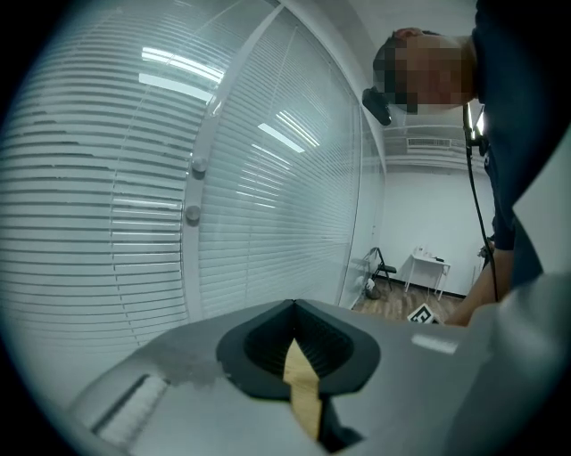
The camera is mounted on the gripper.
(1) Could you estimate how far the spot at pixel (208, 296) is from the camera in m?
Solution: 0.293 meters.
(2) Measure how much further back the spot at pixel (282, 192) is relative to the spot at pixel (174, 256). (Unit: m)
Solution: 0.205 meters.
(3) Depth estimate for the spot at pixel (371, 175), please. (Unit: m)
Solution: 1.367 meters.
